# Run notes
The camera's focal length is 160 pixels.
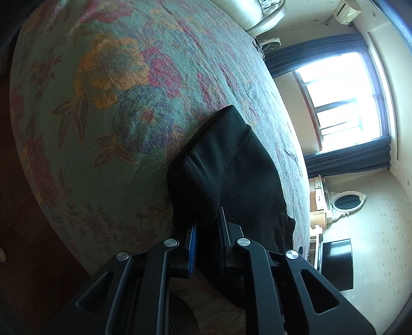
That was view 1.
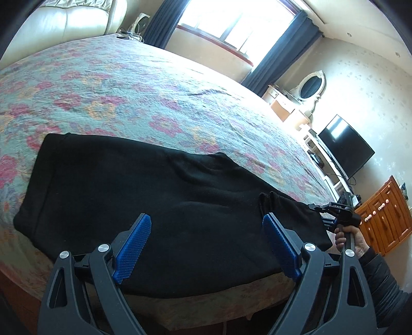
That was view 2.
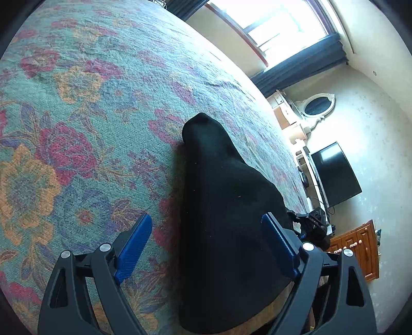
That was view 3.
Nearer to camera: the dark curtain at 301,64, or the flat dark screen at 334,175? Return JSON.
{"estimate": "flat dark screen"}
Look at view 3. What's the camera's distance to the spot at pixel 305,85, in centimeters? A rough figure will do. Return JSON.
{"estimate_cm": 265}
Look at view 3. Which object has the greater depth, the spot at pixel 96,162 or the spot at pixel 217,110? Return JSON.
{"estimate": "spot at pixel 217,110"}
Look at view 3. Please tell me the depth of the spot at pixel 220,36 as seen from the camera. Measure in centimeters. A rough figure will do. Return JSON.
{"estimate_cm": 216}
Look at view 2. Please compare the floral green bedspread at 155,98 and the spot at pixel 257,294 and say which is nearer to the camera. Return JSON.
{"estimate": "spot at pixel 257,294"}
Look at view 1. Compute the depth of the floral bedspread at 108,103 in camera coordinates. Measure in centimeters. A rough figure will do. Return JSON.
{"estimate_cm": 9}
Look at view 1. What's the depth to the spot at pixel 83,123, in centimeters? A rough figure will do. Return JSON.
{"estimate_cm": 8}
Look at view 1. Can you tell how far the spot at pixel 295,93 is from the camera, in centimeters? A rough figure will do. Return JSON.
{"estimate_cm": 262}
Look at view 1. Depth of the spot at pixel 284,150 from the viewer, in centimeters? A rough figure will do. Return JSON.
{"estimate_cm": 51}
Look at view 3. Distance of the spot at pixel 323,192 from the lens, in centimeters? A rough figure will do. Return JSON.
{"estimate_cm": 160}
